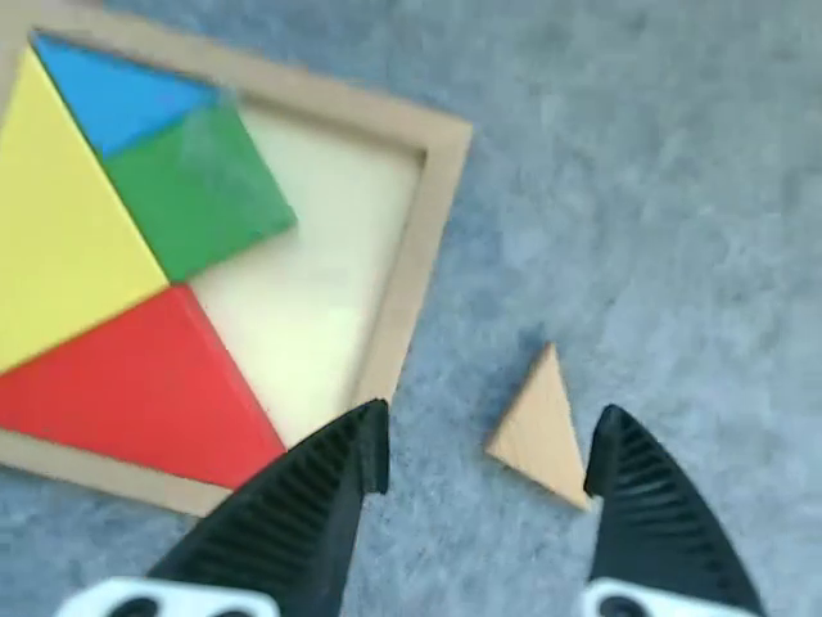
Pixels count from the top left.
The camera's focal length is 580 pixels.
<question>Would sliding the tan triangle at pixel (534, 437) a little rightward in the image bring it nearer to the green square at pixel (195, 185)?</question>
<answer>No.</answer>
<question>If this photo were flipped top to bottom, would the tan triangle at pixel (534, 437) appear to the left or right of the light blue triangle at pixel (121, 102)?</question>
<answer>Right.</answer>
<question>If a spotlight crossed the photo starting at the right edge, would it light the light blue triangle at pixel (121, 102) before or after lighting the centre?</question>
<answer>After.</answer>
